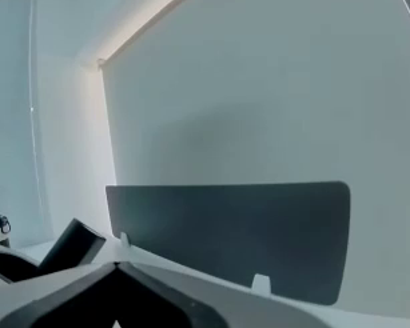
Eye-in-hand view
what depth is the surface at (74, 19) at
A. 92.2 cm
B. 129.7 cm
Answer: A
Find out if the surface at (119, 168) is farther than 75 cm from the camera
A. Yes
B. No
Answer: A
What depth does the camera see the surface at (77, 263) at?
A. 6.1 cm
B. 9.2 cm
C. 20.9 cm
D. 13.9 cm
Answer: D
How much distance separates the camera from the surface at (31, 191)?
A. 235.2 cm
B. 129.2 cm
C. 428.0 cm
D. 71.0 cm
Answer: D
